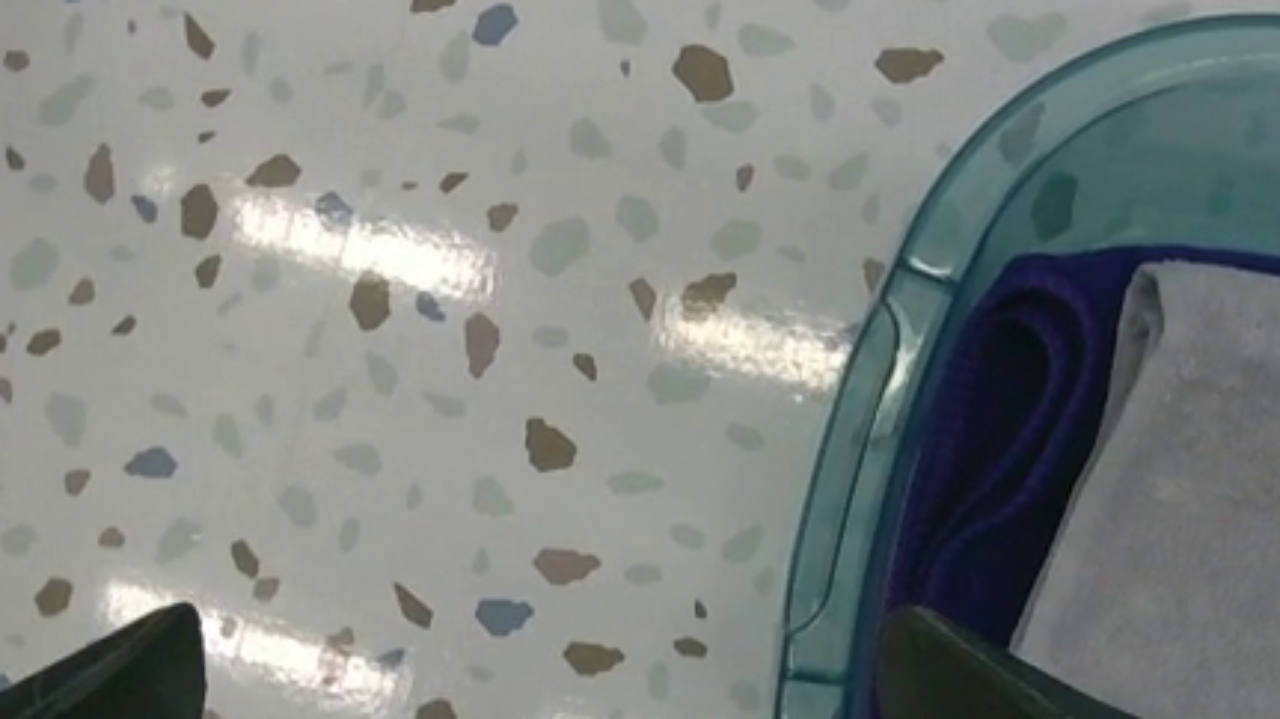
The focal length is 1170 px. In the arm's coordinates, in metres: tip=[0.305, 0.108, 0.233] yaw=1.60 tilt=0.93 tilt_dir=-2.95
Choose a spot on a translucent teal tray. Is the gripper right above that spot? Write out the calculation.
Translucent teal tray: at (1195, 120)
Where the gripper would land: (694, 577)
Error right in the image ≈ 0.125 m
Error up in the image ≈ 0.110 m
Image right, in the arm's axes = (cos(yaw), sin(yaw)) = (cos(1.60), sin(1.60)) = (-0.029, 1.000)
Image up, in the arm's axes = (-sin(yaw), cos(yaw)) = (-1.000, -0.029)
Move = error right × image right + error up × image up = 0.125 × (-0.029, 1.000) + 0.110 × (-1.000, -0.029) = (-0.114, 0.122) m
Goal = tip + move = (0.305, 0.108) + (-0.114, 0.122) = (0.191, 0.230) m
Length of the move = √((-0.114)² + 0.122²) = 0.167 m
Lined up (within 0.02 m)? 0.167 ≥ 0.02, so no
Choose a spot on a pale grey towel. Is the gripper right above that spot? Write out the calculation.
Pale grey towel: at (1260, 565)
Where the gripper would land: (694, 577)
Error right in the image ≈ 0.146 m
Error up in the image ≈ 0.006 m
Image right, in the arm's axes = (cos(yaw), sin(yaw)) = (cos(1.60), sin(1.60)) = (-0.029, 1.000)
Image up, in the arm's axes = (-sin(yaw), cos(yaw)) = (-1.000, -0.029)
Move = error right × image right + error up × image up = 0.146 × (-0.029, 1.000) + 0.006 × (-1.000, -0.029) = (-0.010, 0.146) m
Goal = tip + move = (0.305, 0.108) + (-0.010, 0.146) = (0.295, 0.254) m
Length of the move = √((-0.010)² + 0.146²) = 0.146 m
Lined up (within 0.02 m)? 0.146 ≥ 0.02, so no
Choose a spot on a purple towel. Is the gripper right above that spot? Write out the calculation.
Purple towel: at (1011, 417)
Where the gripper would land: (694, 577)
Error right in the image ≈ 0.088 m
Error up in the image ≈ 0.044 m
Image right, in the arm's axes = (cos(yaw), sin(yaw)) = (cos(1.60), sin(1.60)) = (-0.029, 1.000)
Image up, in the arm's axes = (-sin(yaw), cos(yaw)) = (-1.000, -0.029)
Move = error right × image right + error up × image up = 0.088 × (-0.029, 1.000) + 0.044 × (-1.000, -0.029) = (-0.047, 0.087) m
Goal = tip + move = (0.305, 0.108) + (-0.047, 0.087) = (0.258, 0.195) m
Length of the move = √((-0.047)² + 0.087²) = 0.099 m
Lined up (within 0.02 m)? 0.099 ≥ 0.02, so no
